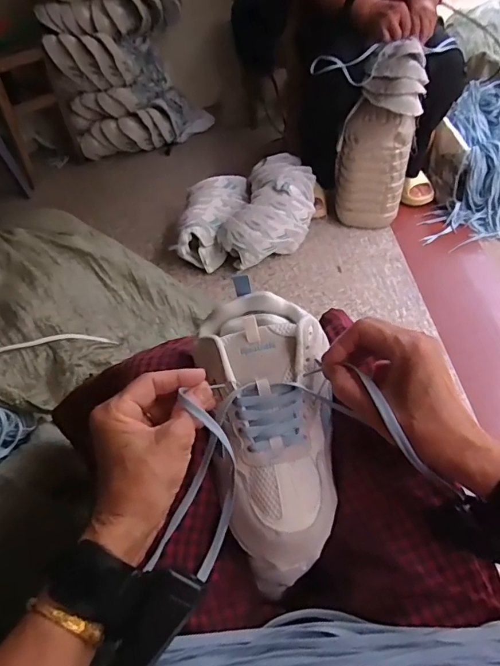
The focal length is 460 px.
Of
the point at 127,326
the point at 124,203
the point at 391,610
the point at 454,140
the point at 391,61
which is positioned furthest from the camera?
the point at 124,203

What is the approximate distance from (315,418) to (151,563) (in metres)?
0.17

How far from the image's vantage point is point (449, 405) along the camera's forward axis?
1.070 ft

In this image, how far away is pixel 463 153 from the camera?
1.27 m

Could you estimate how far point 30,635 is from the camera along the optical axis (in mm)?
262

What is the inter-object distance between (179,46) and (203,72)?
0.423 feet

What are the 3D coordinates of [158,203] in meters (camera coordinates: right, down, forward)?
(-0.300, -0.426, 1.495)

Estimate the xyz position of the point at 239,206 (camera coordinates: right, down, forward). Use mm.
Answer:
(-29, -350, 1260)

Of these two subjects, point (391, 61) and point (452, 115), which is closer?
point (391, 61)

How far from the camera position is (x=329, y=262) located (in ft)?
4.04

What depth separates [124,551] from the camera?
0.954 ft

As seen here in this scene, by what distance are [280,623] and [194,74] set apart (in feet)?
6.62

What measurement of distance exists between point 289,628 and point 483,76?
1.62 meters

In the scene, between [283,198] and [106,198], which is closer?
[283,198]

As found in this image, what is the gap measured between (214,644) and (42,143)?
196.1 centimetres

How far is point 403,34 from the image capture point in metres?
1.03

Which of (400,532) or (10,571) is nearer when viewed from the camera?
(400,532)

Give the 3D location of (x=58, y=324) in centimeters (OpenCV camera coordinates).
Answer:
(-30.5, -1.3, 72.8)

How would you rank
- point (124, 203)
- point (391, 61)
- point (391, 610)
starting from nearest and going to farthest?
point (391, 610)
point (391, 61)
point (124, 203)

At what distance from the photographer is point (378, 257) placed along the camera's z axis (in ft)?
4.06

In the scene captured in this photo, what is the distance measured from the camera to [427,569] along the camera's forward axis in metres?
0.35

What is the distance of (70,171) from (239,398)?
1.62 meters

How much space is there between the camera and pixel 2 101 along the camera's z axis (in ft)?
4.78
